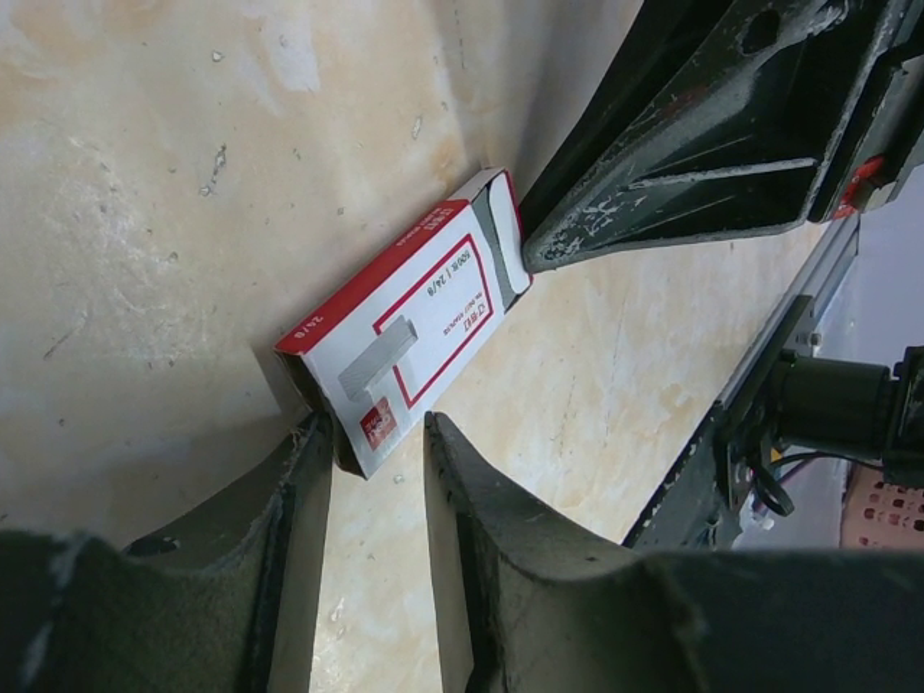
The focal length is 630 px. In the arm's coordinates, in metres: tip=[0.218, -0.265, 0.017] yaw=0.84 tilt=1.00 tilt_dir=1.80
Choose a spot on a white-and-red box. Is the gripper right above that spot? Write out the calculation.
White-and-red box: at (386, 342)
Where the gripper would land: (372, 427)
Error right in the image ≈ 0.004 m
Error up in the image ≈ 0.020 m
Image right, in the arm's axes = (cos(yaw), sin(yaw)) = (cos(0.84), sin(0.84)) = (0.667, 0.745)
Image up, in the arm's axes = (-sin(yaw), cos(yaw)) = (-0.745, 0.667)
Move = error right × image right + error up × image up = 0.004 × (0.667, 0.745) + 0.020 × (-0.745, 0.667) = (-0.012, 0.016) m
Goal = tip + move = (0.218, -0.265) + (-0.012, 0.016) = (0.206, -0.249) m
Distance to move = √((-0.012)² + 0.016²) = 0.02000 m
Lined up (within 0.02 m)? 0.02000 ≥ 0.02, so no
